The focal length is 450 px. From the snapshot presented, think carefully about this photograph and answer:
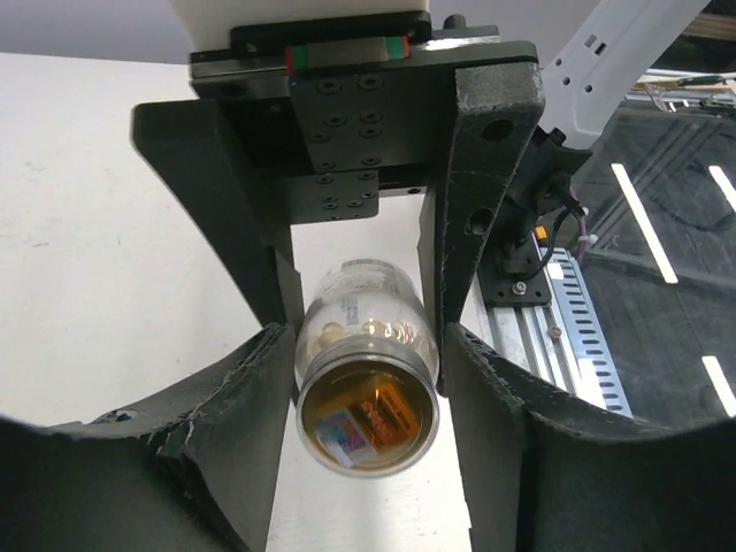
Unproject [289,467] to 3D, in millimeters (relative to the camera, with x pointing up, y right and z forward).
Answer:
(-144, -61, 346)

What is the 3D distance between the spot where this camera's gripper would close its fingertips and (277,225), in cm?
5.1

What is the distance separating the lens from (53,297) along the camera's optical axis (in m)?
0.394

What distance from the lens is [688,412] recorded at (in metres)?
0.412

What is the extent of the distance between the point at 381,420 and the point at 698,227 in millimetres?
589

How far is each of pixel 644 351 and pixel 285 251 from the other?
41.6 centimetres

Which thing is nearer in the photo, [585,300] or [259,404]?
[259,404]

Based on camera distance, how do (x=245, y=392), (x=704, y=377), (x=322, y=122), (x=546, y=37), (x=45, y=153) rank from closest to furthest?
1. (x=245, y=392)
2. (x=322, y=122)
3. (x=704, y=377)
4. (x=45, y=153)
5. (x=546, y=37)

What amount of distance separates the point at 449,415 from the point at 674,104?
619mm

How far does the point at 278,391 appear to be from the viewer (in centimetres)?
12.5

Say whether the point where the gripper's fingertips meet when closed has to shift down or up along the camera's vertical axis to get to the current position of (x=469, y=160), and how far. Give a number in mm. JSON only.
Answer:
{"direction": "up", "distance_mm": 50}

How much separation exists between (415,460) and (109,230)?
41.8 cm

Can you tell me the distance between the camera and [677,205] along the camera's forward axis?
22.08 inches

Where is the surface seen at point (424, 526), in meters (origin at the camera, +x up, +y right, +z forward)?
(-0.184, 0.042, 0.335)

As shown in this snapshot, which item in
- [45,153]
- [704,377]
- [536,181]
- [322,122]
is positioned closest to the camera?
[322,122]

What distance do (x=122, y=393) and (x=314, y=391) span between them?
0.304m

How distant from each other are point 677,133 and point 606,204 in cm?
21.4

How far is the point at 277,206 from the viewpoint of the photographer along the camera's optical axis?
169 millimetres

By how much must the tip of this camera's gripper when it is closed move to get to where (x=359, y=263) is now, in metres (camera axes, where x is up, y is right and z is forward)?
(0.025, -0.004, 0.037)

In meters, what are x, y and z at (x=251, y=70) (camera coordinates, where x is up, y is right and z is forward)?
(0.053, -0.030, 0.114)

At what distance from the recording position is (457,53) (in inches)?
4.23

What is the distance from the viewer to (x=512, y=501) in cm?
7.7

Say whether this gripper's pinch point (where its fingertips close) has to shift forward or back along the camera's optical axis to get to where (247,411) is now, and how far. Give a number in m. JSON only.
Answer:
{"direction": "back", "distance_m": 0.054}

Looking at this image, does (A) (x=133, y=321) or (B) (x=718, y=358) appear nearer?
(A) (x=133, y=321)

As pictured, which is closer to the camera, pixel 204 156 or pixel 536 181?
pixel 204 156

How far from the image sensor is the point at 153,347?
382mm

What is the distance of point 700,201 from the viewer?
22.39 inches
